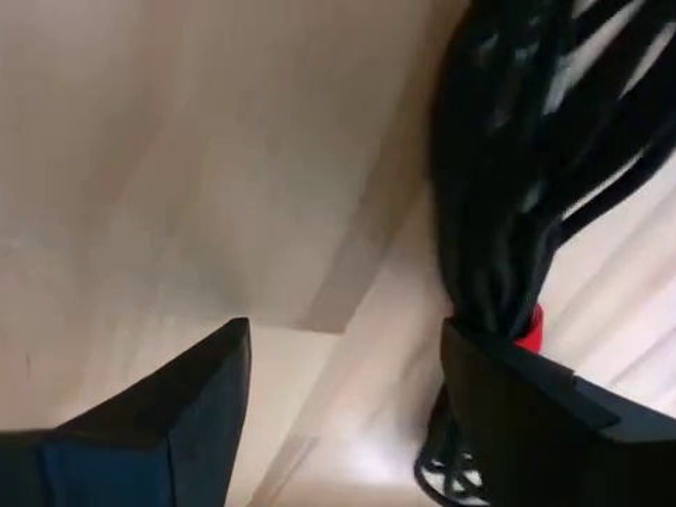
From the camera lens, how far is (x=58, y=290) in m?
0.109

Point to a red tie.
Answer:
(533, 331)

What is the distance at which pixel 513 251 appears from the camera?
0.386 feet

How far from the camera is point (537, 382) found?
0.074m

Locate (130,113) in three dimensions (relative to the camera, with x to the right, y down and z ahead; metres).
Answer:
(-0.041, -0.028, 0.087)

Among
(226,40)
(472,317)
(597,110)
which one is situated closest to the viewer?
(226,40)

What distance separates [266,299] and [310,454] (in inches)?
3.71

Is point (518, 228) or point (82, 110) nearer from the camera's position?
point (82, 110)

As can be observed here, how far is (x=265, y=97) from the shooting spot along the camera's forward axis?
93mm

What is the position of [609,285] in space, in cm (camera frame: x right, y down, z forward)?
(9.5, 1.1, 16.6)

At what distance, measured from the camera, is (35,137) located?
0.086 m

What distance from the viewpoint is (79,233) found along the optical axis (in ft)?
0.330

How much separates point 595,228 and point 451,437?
8.9 cm

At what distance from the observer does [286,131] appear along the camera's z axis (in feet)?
0.323

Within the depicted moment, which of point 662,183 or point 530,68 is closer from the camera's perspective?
point 530,68

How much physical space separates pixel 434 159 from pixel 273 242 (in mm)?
44

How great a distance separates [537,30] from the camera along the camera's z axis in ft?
0.306
